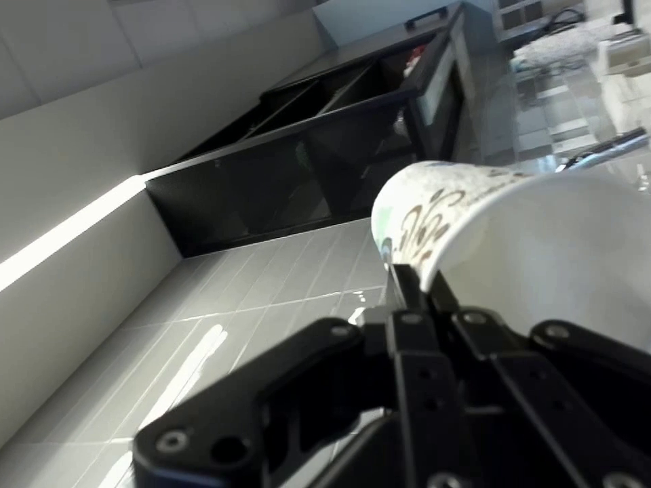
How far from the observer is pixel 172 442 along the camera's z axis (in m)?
0.08

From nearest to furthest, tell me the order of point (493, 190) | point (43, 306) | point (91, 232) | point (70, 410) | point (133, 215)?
point (493, 190)
point (70, 410)
point (43, 306)
point (91, 232)
point (133, 215)

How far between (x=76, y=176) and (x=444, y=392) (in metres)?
1.45

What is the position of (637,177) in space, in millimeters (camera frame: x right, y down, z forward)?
(612, -131, 983)

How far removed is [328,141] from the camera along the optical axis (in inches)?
54.82

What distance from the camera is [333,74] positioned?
222.1 cm

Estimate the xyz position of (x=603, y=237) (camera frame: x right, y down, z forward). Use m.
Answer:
(0.105, -0.002, 0.190)

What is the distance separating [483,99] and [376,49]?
0.53 meters

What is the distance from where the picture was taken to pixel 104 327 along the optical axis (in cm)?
135.1

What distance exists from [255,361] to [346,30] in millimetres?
3183

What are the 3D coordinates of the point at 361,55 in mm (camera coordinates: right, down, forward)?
(161, -843, 2223)

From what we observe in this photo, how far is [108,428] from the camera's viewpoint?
3.228ft

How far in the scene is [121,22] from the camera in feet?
5.39

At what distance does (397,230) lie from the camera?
20.7 cm

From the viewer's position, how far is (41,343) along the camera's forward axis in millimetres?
1184

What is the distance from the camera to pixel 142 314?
1.42 meters

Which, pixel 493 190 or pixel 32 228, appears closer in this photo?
pixel 493 190

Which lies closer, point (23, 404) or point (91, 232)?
point (23, 404)

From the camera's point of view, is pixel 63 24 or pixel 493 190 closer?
pixel 493 190

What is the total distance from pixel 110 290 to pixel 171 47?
0.98 metres

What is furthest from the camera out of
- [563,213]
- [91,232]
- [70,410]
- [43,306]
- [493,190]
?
[91,232]

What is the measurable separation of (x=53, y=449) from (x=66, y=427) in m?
0.06

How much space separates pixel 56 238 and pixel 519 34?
240.3cm
